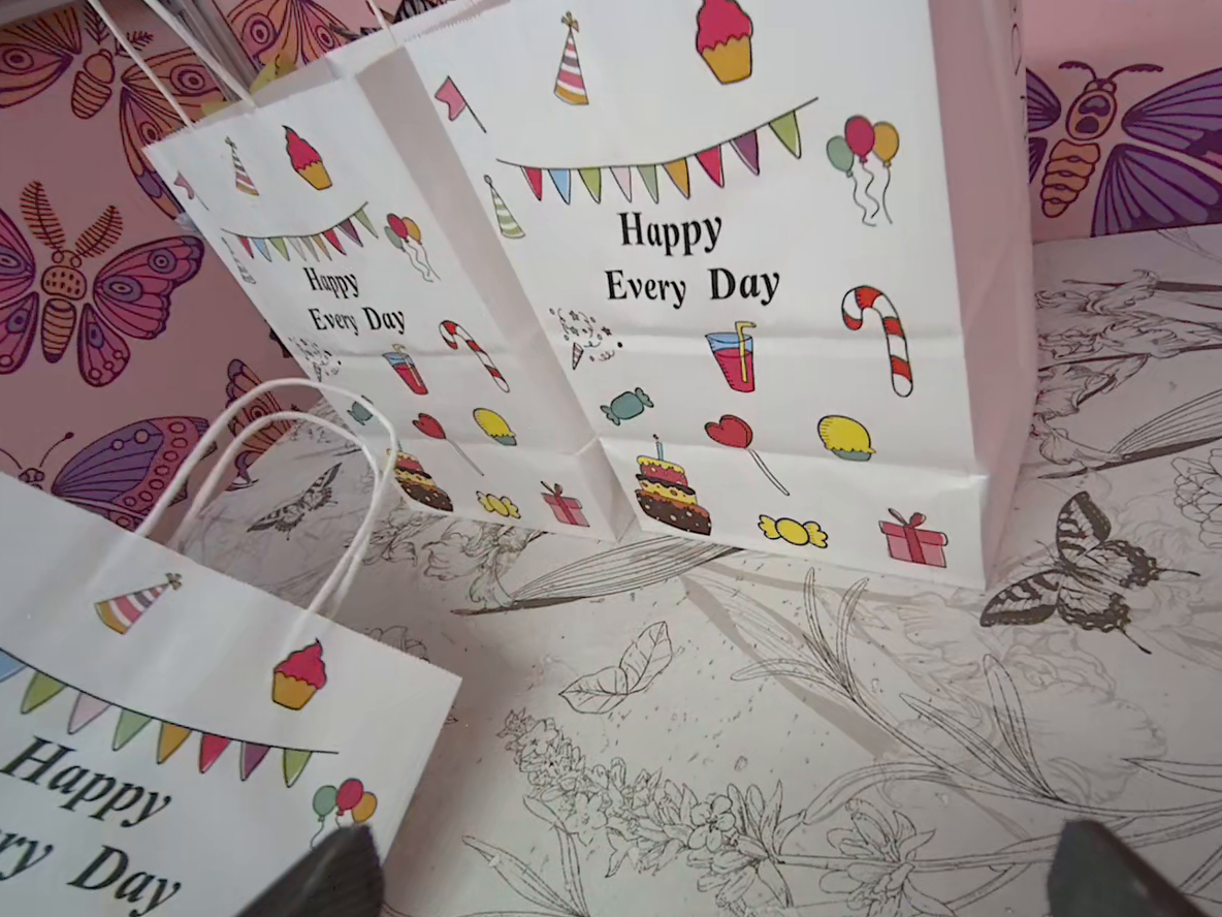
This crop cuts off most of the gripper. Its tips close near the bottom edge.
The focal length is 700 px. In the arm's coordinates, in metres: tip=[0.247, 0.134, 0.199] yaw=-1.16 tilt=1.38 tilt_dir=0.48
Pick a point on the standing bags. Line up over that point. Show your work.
Standing bags: pixel (704, 271)
Going straight down, the gripper lands: below the image
Gap right in the image ≈ -0.011 m
Gap up in the image ≈ 0.223 m
Image right, in the arm's axes = (cos(yaw), sin(yaw)) = (cos(-1.16), sin(-1.16)) = (0.399, -0.917)
Image up, in the arm's axes = (-sin(yaw), cos(yaw)) = (0.917, 0.399)
Move = gap right * image right + gap up * image up = -0.011 * (0.399, -0.917) + 0.223 * (0.917, 0.399) = (0.200, 0.099) m
New position = tip + move = (0.247, 0.134) + (0.200, 0.099) = (0.447, 0.233) m
Length of the move = sqrt(0.200^2 + 0.099^2) = 0.223 m
Lined up before the move (within 0.02 m)? 0.223 >= 0.02, so no
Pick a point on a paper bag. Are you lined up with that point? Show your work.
Paper bag: pixel (60, 720)
Going straight down, the gripper lands: below the image
Gap right in the image ≈ -0.255 m
Gap up in the image ≈ 0.095 m
Image right, in the arm's axes = (cos(yaw), sin(yaw)) = (cos(-1.16), sin(-1.16)) = (0.399, -0.917)
Image up, in the arm's axes = (-sin(yaw), cos(yaw)) = (0.917, 0.399)
Move = gap right * image right + gap up * image up = -0.255 * (0.399, -0.917) + 0.095 * (0.917, 0.399) = (-0.015, 0.272) m
New position = tip + move = (0.247, 0.134) + (-0.015, 0.272) = (0.232, 0.406) m
Length of the move = sqrt((-0.015)^2 + 0.272^2) = 0.272 m
Lined up (within 0.02 m)? 0.272 >= 0.02, so no
